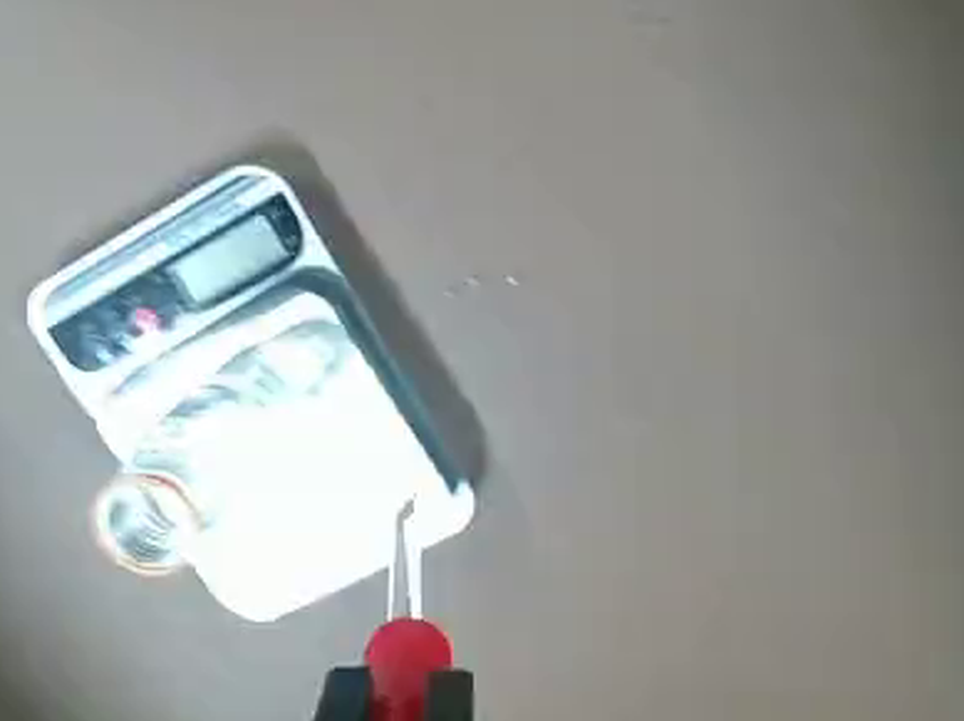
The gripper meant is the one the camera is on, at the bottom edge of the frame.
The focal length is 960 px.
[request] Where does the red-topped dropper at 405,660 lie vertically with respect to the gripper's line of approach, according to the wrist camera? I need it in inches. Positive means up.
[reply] +0.3
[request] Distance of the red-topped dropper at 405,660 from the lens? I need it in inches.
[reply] 6.2
